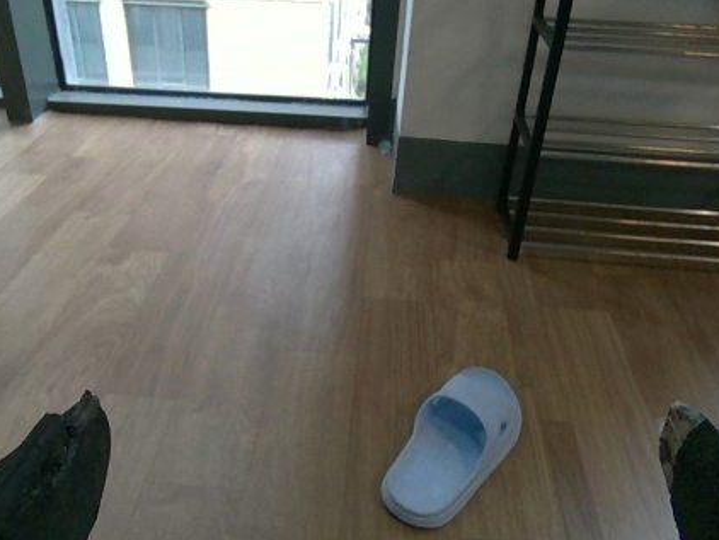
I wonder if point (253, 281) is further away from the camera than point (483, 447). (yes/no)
yes
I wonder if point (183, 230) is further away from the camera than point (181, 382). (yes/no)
yes
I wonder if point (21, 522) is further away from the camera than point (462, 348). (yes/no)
no
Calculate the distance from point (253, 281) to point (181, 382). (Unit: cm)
~24.6 cm
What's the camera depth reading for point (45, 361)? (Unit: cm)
~87.7 cm
